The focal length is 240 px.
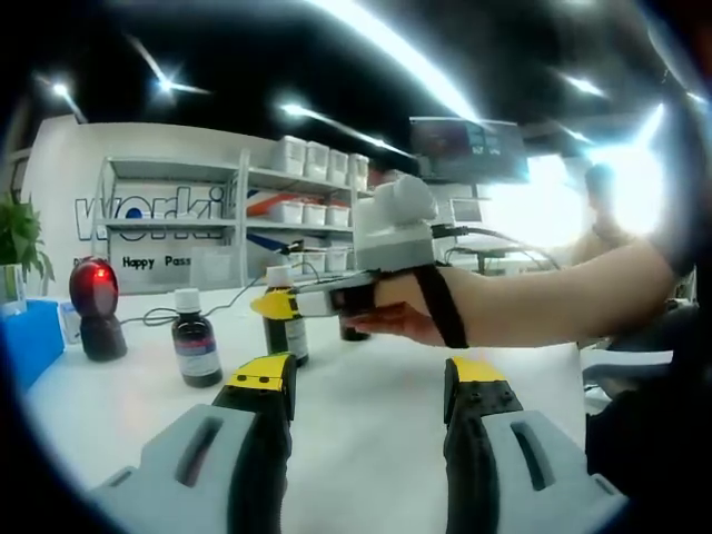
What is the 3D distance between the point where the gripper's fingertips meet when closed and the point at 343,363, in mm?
155

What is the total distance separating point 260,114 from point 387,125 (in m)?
2.15

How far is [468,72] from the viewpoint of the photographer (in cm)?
201.8

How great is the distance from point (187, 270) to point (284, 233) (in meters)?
1.27

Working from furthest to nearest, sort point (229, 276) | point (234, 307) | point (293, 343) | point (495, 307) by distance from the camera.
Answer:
point (229, 276) > point (234, 307) > point (293, 343) > point (495, 307)

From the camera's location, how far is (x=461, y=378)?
82mm

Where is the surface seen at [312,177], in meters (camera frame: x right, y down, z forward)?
(-0.616, -0.991, 2.698)

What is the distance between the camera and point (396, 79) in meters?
2.44

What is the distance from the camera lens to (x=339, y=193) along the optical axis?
3176mm

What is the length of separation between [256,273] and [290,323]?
256.1cm

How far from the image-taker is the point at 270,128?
277.2 centimetres

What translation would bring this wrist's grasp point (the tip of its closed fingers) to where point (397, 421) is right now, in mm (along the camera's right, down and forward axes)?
(29, 73, 25)

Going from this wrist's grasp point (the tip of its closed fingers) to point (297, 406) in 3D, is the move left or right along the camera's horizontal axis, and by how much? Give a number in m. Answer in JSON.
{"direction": "left", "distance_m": 0.053}

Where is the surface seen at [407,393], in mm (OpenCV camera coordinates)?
(41, 122, 189)

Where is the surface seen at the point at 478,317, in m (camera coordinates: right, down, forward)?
(0.088, 0.044, 0.161)

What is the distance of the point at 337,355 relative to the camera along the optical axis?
0.927 feet

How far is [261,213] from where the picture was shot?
2.68 metres

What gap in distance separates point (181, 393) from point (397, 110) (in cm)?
400.9

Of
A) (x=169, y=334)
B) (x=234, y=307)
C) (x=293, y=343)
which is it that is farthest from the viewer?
(x=234, y=307)

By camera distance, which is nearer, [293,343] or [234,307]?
[293,343]

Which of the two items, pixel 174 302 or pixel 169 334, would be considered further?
pixel 174 302

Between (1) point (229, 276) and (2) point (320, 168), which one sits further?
(2) point (320, 168)

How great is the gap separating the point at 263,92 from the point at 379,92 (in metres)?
1.62

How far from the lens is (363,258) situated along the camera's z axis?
198 mm

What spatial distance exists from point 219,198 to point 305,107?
172.8cm

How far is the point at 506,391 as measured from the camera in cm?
6.7

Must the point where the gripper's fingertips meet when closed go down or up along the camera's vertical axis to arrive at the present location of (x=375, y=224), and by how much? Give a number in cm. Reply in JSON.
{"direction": "up", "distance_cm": 7.9}
